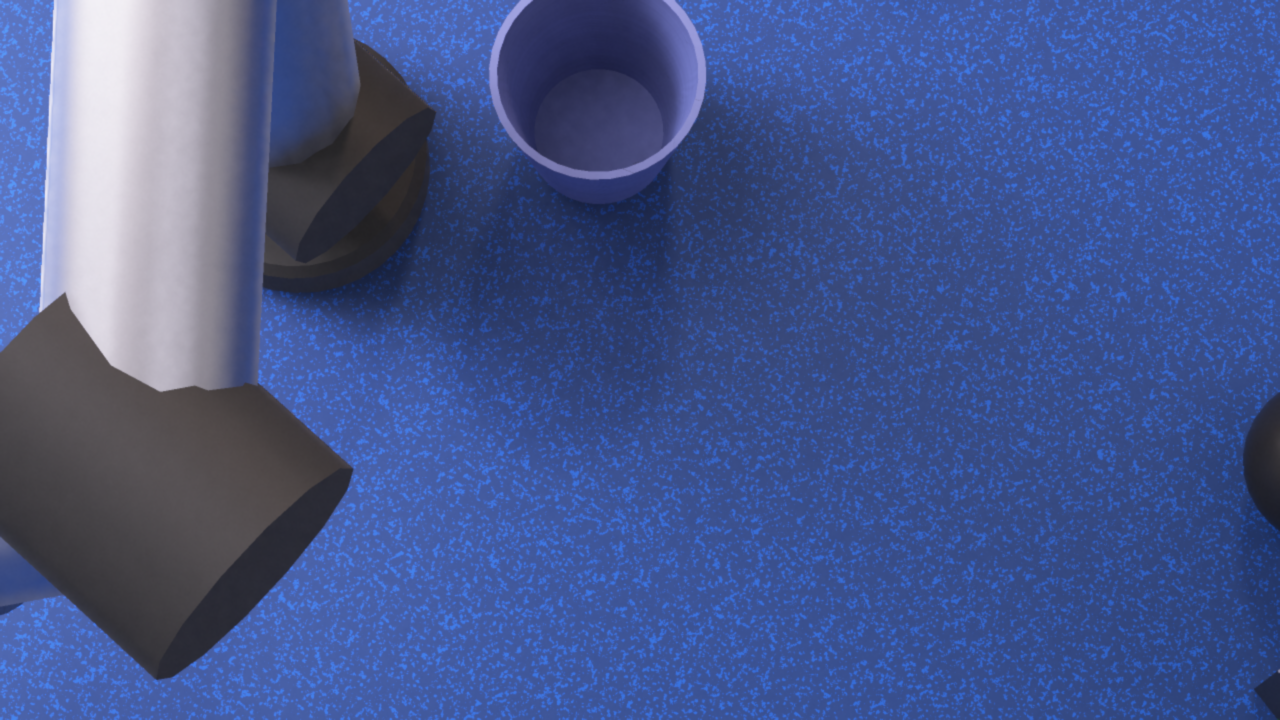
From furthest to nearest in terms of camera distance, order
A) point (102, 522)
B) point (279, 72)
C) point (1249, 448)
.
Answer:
point (1249, 448) > point (279, 72) > point (102, 522)

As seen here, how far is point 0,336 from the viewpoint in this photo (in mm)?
1623

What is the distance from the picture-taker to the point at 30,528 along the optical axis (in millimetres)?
1090

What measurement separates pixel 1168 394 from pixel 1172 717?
0.128 m

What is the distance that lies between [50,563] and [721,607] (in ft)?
1.791

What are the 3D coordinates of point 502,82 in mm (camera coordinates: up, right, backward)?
(106, -53, -1561)

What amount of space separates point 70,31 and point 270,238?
507 millimetres

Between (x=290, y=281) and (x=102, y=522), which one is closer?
(x=102, y=522)

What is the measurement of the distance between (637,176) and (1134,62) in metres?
0.224

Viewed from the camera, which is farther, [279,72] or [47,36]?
[47,36]

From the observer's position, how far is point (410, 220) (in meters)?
1.612

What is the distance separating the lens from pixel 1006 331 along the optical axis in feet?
5.331

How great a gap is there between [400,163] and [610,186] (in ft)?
0.266

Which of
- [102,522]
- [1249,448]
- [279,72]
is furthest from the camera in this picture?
[1249,448]

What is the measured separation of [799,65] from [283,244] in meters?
0.240

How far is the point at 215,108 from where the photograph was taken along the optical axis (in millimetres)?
1085

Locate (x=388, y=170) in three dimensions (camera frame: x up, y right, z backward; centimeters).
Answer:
(7.2, -9.6, -155.4)

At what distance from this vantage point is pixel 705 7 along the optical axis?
5.414ft

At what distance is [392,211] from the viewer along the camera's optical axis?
5.241 ft

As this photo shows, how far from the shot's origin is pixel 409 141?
1548 mm

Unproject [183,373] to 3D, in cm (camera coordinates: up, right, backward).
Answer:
(-0.4, -12.1, -108.6)

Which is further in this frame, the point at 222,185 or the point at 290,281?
the point at 290,281

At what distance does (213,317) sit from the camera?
42.87 inches
